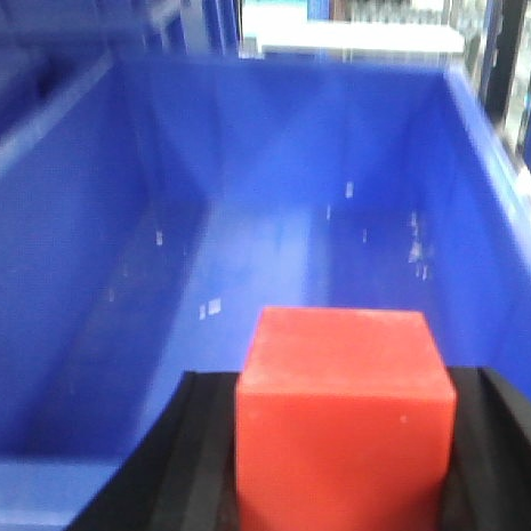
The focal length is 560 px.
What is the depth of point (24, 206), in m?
0.398
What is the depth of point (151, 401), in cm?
43.0
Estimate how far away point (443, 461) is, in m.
0.093
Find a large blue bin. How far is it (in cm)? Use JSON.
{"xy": [184, 194], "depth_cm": 65.6}
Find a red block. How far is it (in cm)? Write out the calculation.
Location: (347, 399)
Edges: (236, 428), (452, 428)
Span in pixels = 452 − 236 = 216 px
Actual span ≈ 3.4 cm
Distance from the camera = focal length × actual span / span in pixels = 560 × 3.4 / 216 = 8.8 cm
